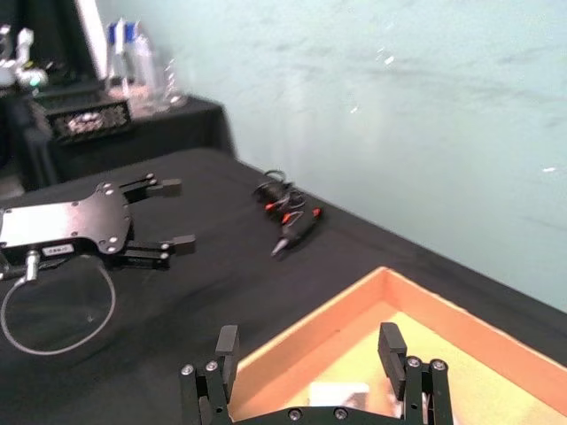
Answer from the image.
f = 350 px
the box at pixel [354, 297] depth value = 0.330 m
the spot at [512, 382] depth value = 0.278 m
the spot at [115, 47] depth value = 1.400 m
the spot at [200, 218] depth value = 0.523 m
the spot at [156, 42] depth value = 1.502 m
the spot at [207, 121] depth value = 1.178 m
